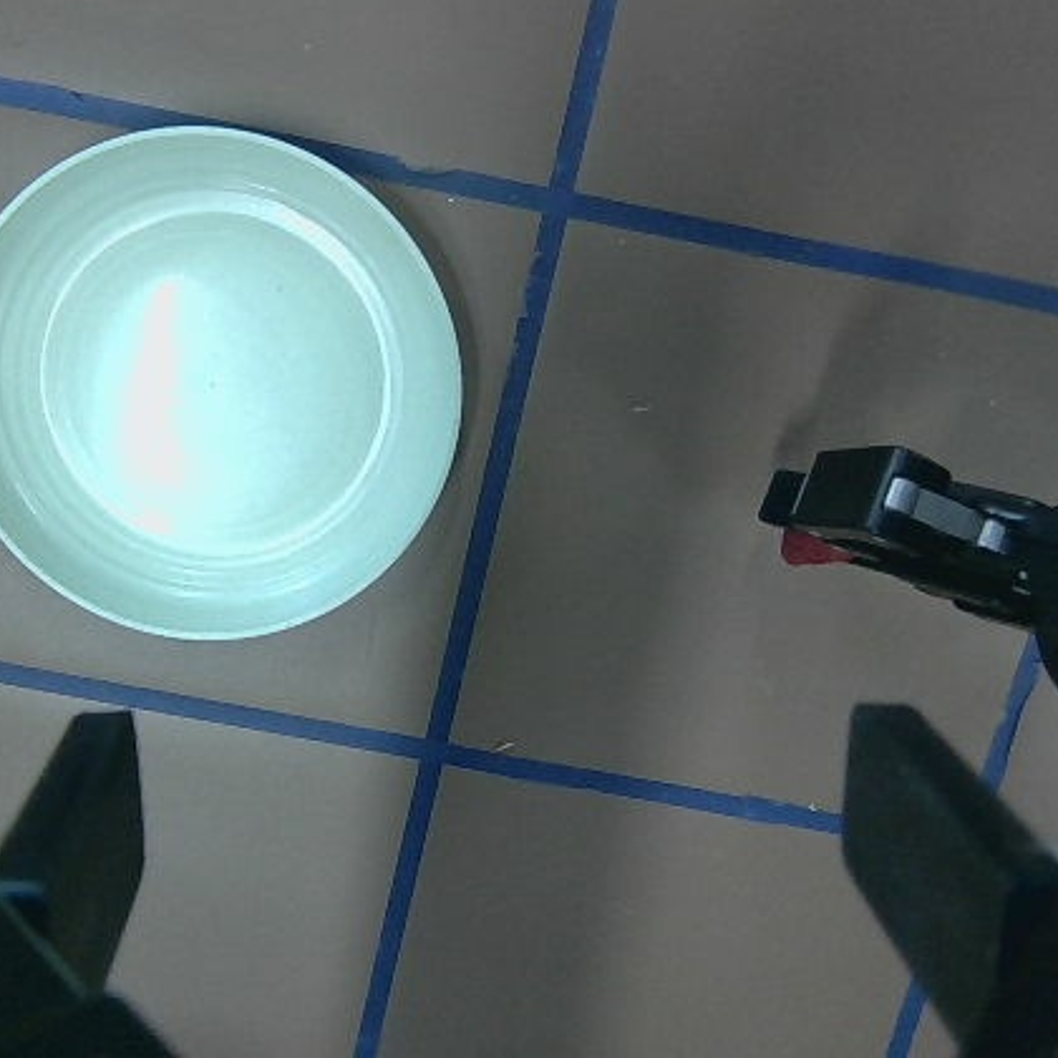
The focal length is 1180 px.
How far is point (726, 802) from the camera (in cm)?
50.9
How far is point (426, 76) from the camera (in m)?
0.446
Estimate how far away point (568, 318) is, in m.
0.464
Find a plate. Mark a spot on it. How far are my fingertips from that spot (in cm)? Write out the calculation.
Where the fingertips would meet: pixel (490, 735), depth ≈ 15.9 cm
Plate: pixel (202, 384), depth ≈ 46.3 cm
Forward = object depth − fingertip depth = 46.3 − 15.9 = 30.4 cm
Right of the fingertips ≈ -9.1 cm
Down from the fingertips ≈ -6.4 cm
Straight-line distance = √(forward² + right² + down²) = √(30.4² + (-9.1)² + (-6.4)²) = 32.4 cm
